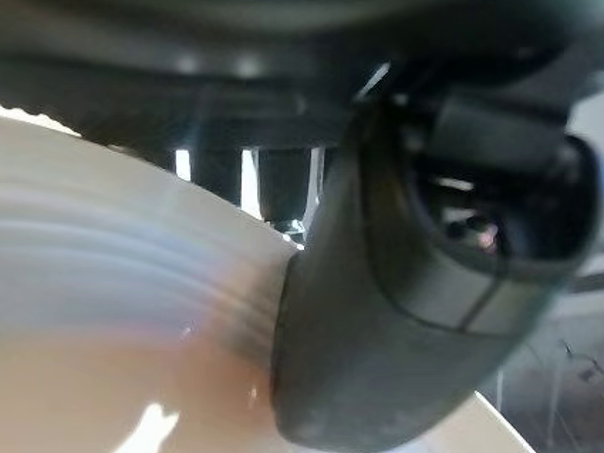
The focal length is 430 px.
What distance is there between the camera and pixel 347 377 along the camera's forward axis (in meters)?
0.063

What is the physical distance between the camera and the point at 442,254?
0.048 metres

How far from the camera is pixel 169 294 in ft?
0.293

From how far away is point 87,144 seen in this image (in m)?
0.074

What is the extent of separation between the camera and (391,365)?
0.060 metres

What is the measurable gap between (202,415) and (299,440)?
2.8 centimetres

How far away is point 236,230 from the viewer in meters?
0.085

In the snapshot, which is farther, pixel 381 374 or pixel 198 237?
pixel 198 237

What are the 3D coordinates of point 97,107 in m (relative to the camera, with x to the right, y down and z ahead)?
(-0.031, -0.018, 0.065)

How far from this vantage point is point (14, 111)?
68mm

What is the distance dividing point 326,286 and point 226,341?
0.041 metres

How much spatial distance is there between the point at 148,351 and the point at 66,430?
2.3 centimetres

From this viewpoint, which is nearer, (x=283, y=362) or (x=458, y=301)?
(x=458, y=301)

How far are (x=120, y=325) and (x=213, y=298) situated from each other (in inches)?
0.86

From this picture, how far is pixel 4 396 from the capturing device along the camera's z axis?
8.2 centimetres

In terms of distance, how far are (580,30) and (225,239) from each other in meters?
0.061

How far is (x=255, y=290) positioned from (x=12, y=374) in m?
0.054

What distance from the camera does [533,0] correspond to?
5.2 centimetres

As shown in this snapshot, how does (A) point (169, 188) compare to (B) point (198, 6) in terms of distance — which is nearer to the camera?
(B) point (198, 6)

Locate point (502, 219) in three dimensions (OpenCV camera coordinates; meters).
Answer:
(0.024, -0.001, 0.055)

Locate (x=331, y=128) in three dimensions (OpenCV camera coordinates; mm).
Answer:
(4, -15, 68)
